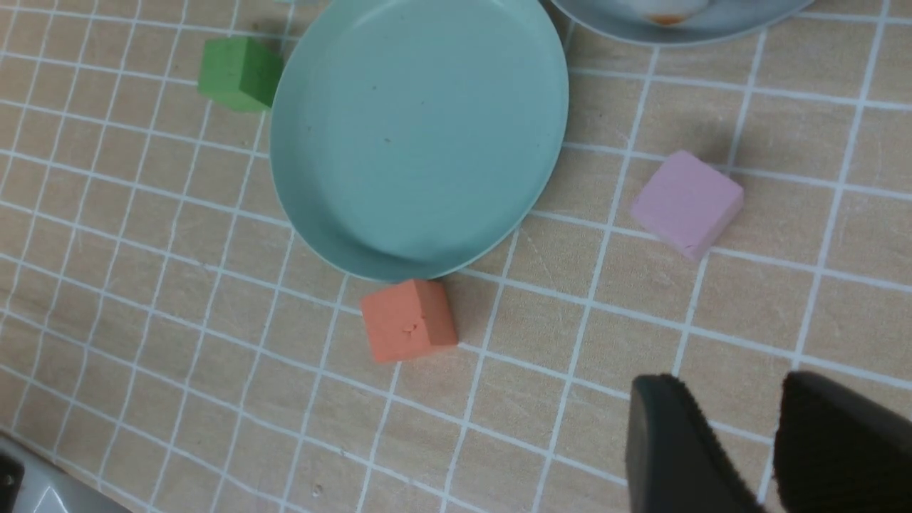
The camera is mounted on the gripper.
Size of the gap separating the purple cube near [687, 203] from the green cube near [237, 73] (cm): 25
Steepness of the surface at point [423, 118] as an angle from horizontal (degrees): 1
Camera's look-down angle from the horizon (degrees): 65
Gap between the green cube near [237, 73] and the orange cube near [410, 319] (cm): 16
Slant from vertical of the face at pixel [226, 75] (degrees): 89
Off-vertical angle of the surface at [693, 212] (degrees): 88
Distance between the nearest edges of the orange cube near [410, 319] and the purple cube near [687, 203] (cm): 11
